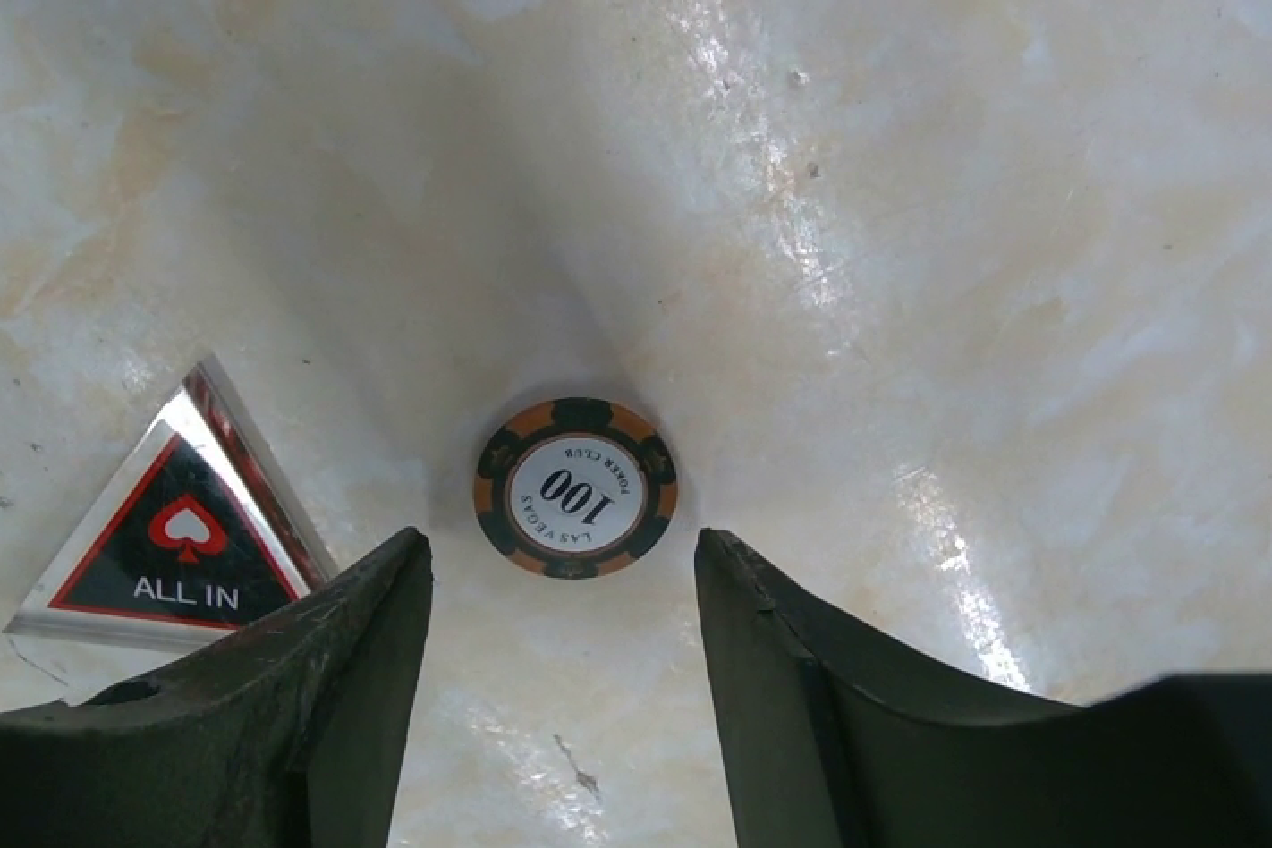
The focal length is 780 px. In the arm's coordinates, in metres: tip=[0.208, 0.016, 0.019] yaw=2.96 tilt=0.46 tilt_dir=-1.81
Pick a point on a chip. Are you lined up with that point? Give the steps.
Chip: at (573, 469)
Going straight down, the gripper lands at: (566, 524)
Offset right in the image ≈ 0.002 m
Offset up in the image ≈ 0.013 m
Image right, in the arm's axes = (cos(yaw), sin(yaw)) = (cos(2.96), sin(2.96)) = (-0.984, 0.181)
Image up, in the arm's axes = (-sin(yaw), cos(yaw)) = (-0.181, -0.984)
Move = offset right × image right + offset up × image up = 0.002 × (-0.984, 0.181) + 0.013 × (-0.181, -0.984) = (-0.004, -0.012) m
Goal = tip + move = (0.208, 0.016) + (-0.004, -0.012) = (0.204, 0.004) m
Distance to move = √((-0.004)² + (-0.012)²) = 0.013 m
Lined up (within 0.02 m)? 0.013 < 0.02, so yes
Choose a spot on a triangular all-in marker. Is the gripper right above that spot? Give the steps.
Triangular all-in marker: at (183, 559)
Going straight down, the gripper lands at: (566, 524)
Offset right in the image ≈ -0.076 m
Offset up in the image ≈ -0.007 m
Image right, in the arm's axes = (cos(yaw), sin(yaw)) = (cos(2.96), sin(2.96)) = (-0.984, 0.181)
Image up, in the arm's axes = (-sin(yaw), cos(yaw)) = (-0.181, -0.984)
Move = offset right × image right + offset up × image up = -0.076 × (-0.984, 0.181) + (-0.007) × (-0.181, -0.984) = (0.076, -0.007) m
Goal = tip + move = (0.208, 0.016) + (0.076, -0.007) = (0.284, 0.009) m
Distance to move = √(0.076² + (-0.007)²) = 0.076 m
Lined up (within 0.02 m)? 0.076 ≥ 0.02, so no
